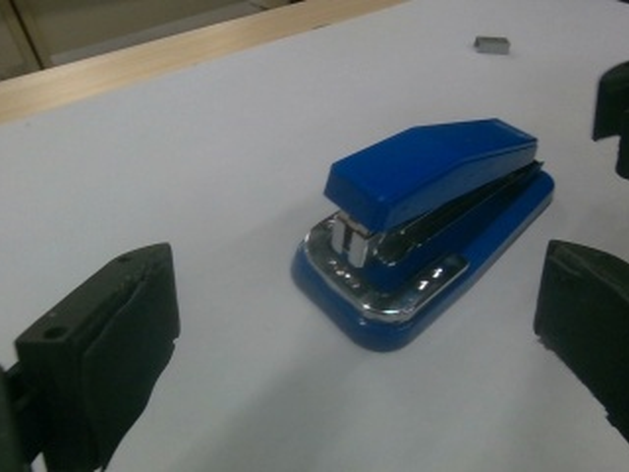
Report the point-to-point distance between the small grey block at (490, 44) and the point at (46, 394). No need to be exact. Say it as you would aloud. thirty-five centimetres
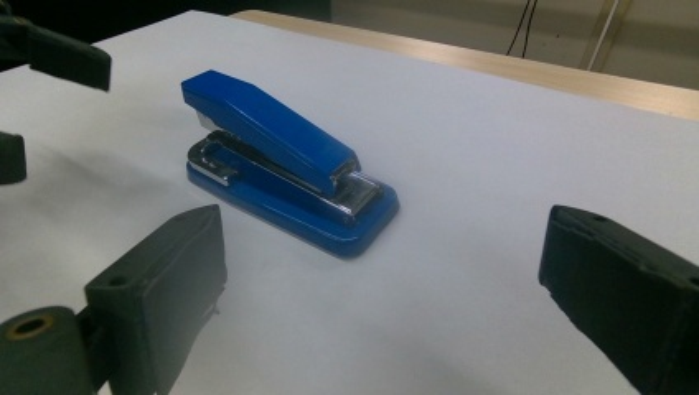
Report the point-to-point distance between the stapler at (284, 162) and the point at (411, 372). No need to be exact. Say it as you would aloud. eleven centimetres
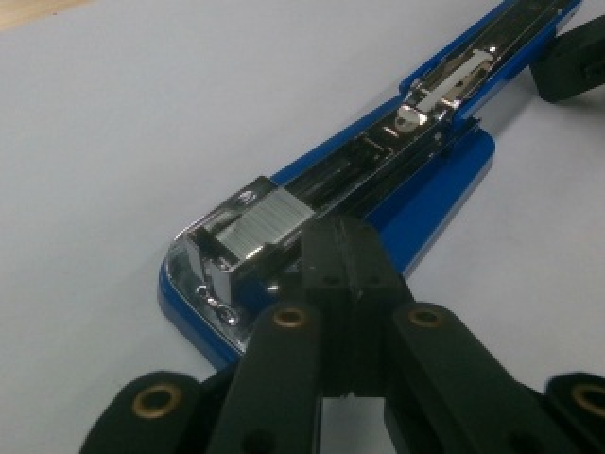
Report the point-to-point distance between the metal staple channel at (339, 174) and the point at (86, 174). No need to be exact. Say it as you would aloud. ten centimetres
